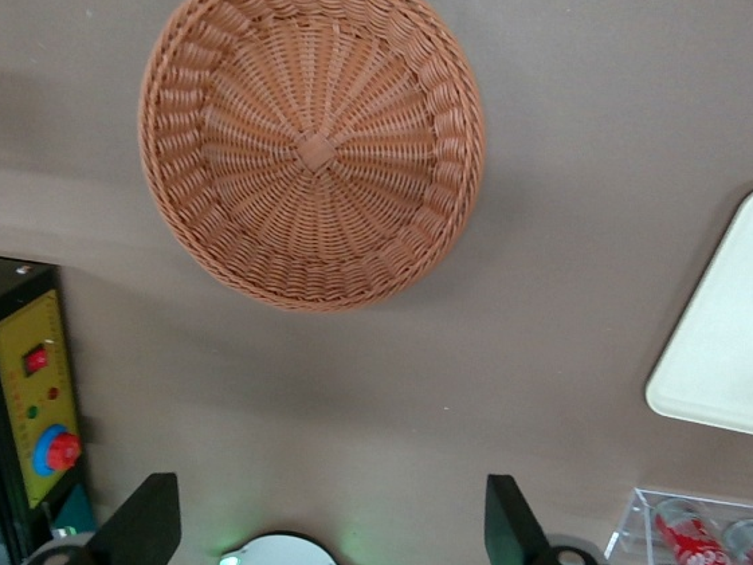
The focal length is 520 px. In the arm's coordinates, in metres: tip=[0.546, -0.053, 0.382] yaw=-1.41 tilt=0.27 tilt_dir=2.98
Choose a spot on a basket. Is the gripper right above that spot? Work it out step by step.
Basket: pixel (312, 142)
Going straight down, the gripper lands at: (392, 214)
Offset right in the picture ~ -0.074 m
Offset up in the picture ~ 0.066 m
Picture right, in the arm's axes = (cos(yaw), sin(yaw)) = (cos(-1.41), sin(-1.41)) = (0.160, -0.987)
Picture up, in the arm's axes = (-sin(yaw), cos(yaw)) = (0.987, 0.160)
Move = offset right * picture right + offset up * picture up = -0.074 * (0.160, -0.987) + 0.066 * (0.987, 0.160) = (0.053, 0.084) m
Target = tip + move = (0.546, -0.053) + (0.053, 0.084) = (0.599, 0.031) m
Length of the move = sqrt(0.053**2 + 0.084**2) = 0.099 m
Lined up (within 0.02 m)? 0.099 >= 0.02, so no
